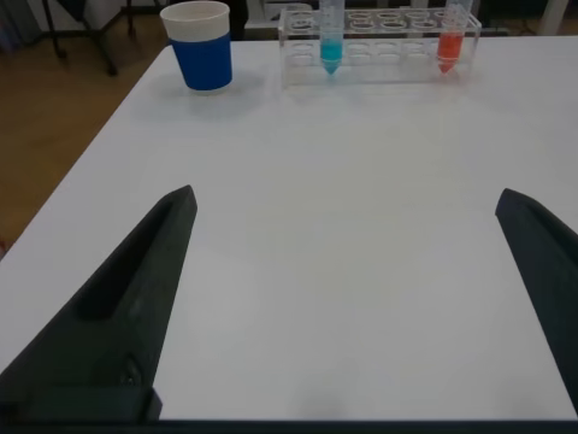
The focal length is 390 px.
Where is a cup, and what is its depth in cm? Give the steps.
Location: (195, 19)
Edges: (174, 48), (229, 46)
Size in the image = √((229 − 174)² + (48 − 46)²) = 55 px
Actual size ≈ 6.2 cm
Distance from the camera = focal length × actual size / size in the image = 390 × 6.2 / 55 = 44.0 cm
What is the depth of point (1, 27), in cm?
250.8
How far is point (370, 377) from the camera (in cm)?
22.6
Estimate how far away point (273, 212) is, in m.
0.328
